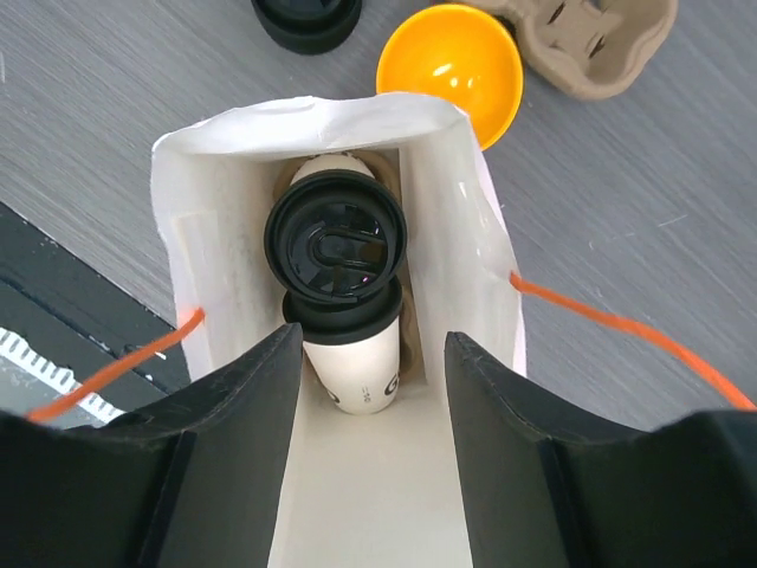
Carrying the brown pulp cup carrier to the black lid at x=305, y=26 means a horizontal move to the left in the frame.
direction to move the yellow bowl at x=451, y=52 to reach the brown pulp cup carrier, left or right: right
